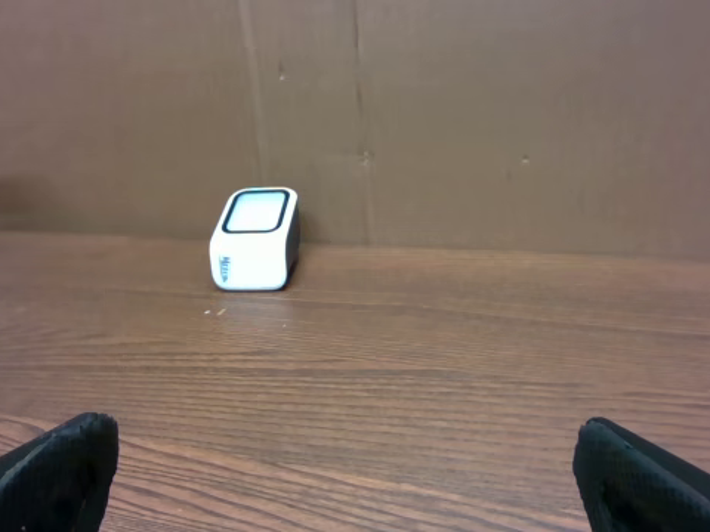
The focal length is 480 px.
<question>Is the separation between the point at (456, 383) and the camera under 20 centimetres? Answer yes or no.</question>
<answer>no</answer>
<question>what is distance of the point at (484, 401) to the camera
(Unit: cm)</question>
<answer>36.9</answer>
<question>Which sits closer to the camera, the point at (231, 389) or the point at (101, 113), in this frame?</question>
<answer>point at (231, 389)</answer>
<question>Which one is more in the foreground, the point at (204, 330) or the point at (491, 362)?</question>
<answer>point at (491, 362)</answer>
